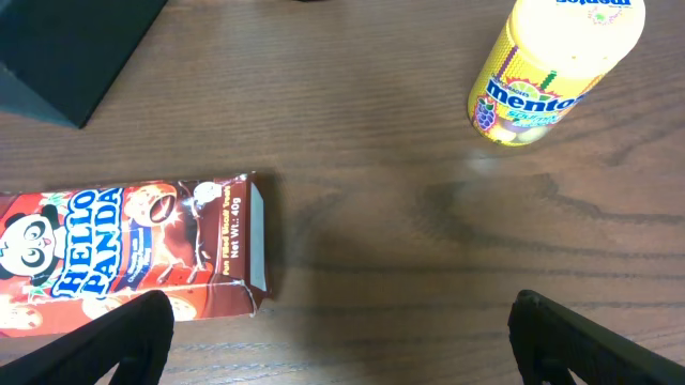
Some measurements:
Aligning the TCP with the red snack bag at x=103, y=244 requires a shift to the left.
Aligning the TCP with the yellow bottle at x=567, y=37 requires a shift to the right.
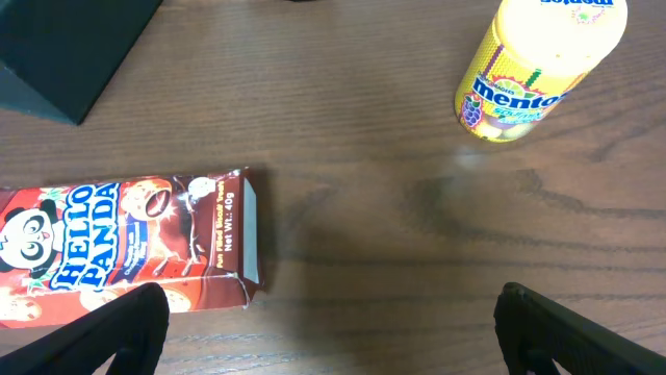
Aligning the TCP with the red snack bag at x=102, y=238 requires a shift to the left.
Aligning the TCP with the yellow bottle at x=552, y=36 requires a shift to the right.
